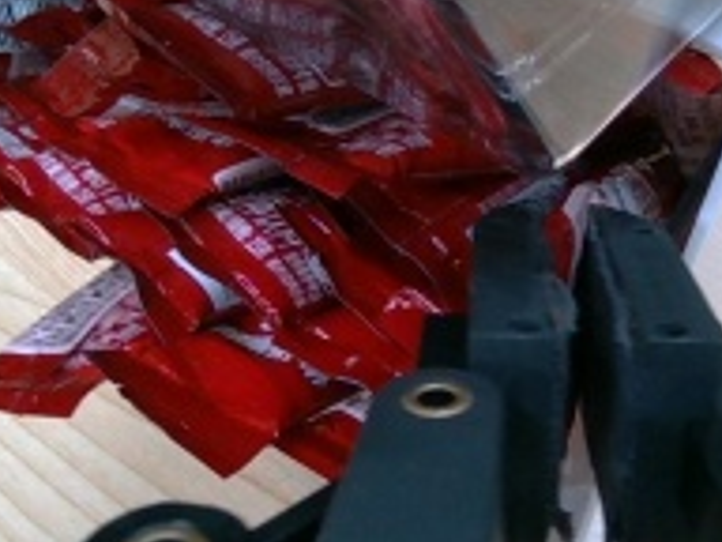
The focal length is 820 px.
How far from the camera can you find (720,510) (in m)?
0.069

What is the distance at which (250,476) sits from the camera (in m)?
0.209

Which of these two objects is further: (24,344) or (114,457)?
(114,457)

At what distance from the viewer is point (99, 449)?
0.722ft

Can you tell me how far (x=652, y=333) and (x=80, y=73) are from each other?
82 mm

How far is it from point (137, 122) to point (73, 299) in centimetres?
2.9

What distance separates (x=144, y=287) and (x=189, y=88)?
3.0 cm

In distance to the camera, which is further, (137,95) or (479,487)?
(137,95)

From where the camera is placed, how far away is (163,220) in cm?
13.0

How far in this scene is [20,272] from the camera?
262 mm

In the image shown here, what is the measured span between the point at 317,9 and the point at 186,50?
20 millimetres

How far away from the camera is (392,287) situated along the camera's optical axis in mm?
116

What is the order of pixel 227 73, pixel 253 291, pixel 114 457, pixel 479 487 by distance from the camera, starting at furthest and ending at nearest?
pixel 114 457 → pixel 253 291 → pixel 227 73 → pixel 479 487

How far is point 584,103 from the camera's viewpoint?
77 millimetres

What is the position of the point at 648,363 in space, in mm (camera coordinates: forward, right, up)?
(73, 27, -9)

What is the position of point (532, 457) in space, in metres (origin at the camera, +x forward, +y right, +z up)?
(0.080, 0.017, -0.018)

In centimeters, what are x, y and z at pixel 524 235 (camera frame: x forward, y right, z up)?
(9.6, 2.0, 0.4)

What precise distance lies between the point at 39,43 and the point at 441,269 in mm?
80

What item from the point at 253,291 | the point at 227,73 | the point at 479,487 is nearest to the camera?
the point at 479,487

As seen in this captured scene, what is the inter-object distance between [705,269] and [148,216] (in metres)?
0.083

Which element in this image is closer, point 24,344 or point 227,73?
point 227,73

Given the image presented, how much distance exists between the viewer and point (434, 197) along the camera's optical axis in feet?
0.333

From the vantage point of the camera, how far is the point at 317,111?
10.0 centimetres
